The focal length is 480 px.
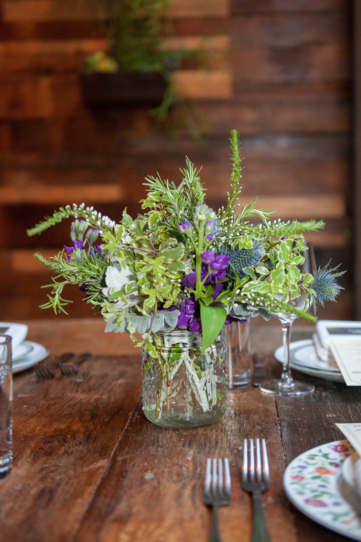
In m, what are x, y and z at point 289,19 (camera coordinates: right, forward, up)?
(0.51, 2.22, 1.17)

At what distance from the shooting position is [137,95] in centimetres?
214

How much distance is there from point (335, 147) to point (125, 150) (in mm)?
1006

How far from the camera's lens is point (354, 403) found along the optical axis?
31.7 inches

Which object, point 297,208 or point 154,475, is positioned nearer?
point 154,475

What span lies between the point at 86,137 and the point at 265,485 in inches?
81.9

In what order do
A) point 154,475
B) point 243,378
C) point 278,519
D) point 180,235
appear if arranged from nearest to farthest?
point 278,519
point 154,475
point 180,235
point 243,378

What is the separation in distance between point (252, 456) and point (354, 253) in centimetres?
189

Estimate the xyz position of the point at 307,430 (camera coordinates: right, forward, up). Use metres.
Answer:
(0.18, 0.69, -0.23)

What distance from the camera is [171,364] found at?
68cm

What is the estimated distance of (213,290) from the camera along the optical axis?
0.67 metres

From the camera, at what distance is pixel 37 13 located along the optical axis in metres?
2.30

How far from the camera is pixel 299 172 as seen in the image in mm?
2311

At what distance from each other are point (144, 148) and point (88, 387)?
5.32 ft

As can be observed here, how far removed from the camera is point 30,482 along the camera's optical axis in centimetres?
56

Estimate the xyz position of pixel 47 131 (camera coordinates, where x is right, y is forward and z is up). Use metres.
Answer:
(-0.66, 2.35, 0.69)

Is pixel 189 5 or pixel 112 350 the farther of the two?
pixel 189 5

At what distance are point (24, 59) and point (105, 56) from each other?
457 millimetres

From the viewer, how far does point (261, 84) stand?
2266 millimetres

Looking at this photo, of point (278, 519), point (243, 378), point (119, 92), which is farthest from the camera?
point (119, 92)

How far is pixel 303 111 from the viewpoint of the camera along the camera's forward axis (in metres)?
2.26

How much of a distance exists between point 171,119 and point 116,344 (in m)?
1.36

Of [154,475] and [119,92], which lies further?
[119,92]
